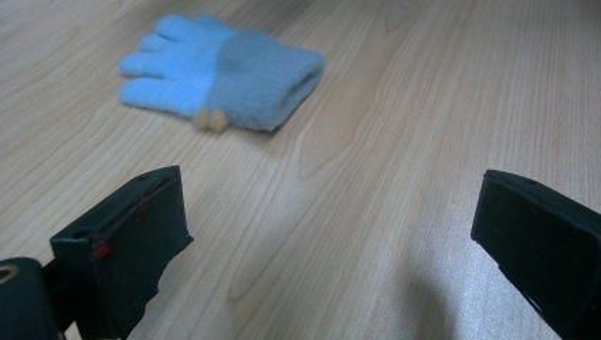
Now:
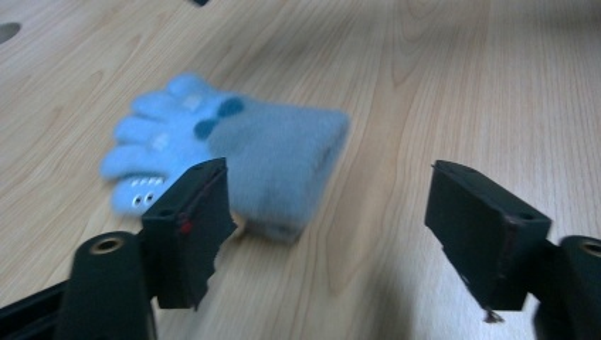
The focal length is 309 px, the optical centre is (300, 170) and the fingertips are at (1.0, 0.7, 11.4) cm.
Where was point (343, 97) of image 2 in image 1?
[338, 36]
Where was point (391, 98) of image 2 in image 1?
[381, 41]
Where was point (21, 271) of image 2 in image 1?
[34, 144]
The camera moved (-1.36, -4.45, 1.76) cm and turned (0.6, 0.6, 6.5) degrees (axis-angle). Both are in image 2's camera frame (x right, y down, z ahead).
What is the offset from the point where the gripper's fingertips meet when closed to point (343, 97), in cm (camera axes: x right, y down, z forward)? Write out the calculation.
Same point in image 1: (338, 36)
Lens distortion: small
With the camera's turn undone = (338, 36) rotated by (-0.6, -0.6, -6.5) degrees = (319, 37)
Shift in y = 37 - 97 = -60 px
Pixels from centre = 37 - 170 = -133 px
Depth = (focal length * move down - pixels from centre * move ahead) / shift = (309 * (-4.45) - (-133) * 1.76) / (-60) = (-1375.05 - (-234.08)) / (-60) = -1140.97 / (-60) = 19.0 cm
Right of the camera = (x - centre x) * depth / focal length = (343 - 300) * 19.0 / 309 = 2.6 cm
Down from the camera = (y - centre y) * depth / focal length = (97 - 170) * 19.0 / 309 = -4.5 cm
Offset = (right, down, depth) - fingertips = (2.6, -4.5, 19.0) - (1.0, 0.7, 11.4) = (1.6, -5.2, 7.6) cm
Is that point where the fingertips would close? no
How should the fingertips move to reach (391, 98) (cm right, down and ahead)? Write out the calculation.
Same point in image 1: (381, 41)
Lens distortion: small
With the camera's turn undone = (381, 41) rotated by (-0.6, -0.6, -6.5) degrees = (362, 37)
Shift in y = 37 - 98 = -61 px
Pixels from centre = 37 - 170 = -133 px
Depth = (focal length * move down - pixels from centre * move ahead) / shift = (309 * (-4.45) - (-133) * 1.76) / (-61) = (-1375.05 - (-234.08)) / (-61) = -1140.97 / (-61) = 18.7 cm
Right of the camera = (x - centre x) * depth / focal length = (391 - 300) * 18.7 / 309 = 5.5 cm
Down from the camera = (y - centre y) * depth / focal length = (98 - 170) * 18.7 / 309 = -4.4 cm
Offset = (right, down, depth) - fingertips = (5.5, -4.4, 18.7) - (1.0, 0.7, 11.4) = (4.5, -5.1, 7.3) cm
Is that point where the fingertips would close? no
